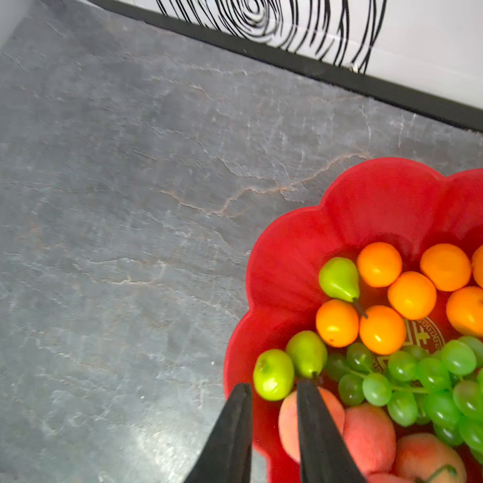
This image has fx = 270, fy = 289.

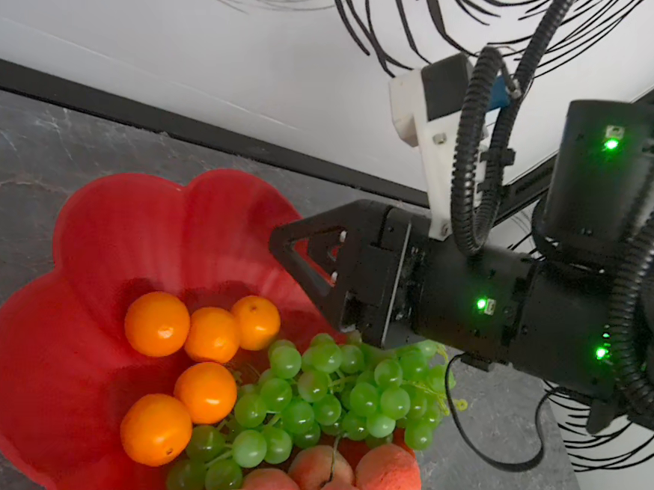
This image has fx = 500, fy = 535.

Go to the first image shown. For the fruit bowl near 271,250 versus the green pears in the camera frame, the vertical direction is up.
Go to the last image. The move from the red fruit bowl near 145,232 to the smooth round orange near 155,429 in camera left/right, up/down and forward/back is 2 cm right, 9 cm down and 3 cm back.
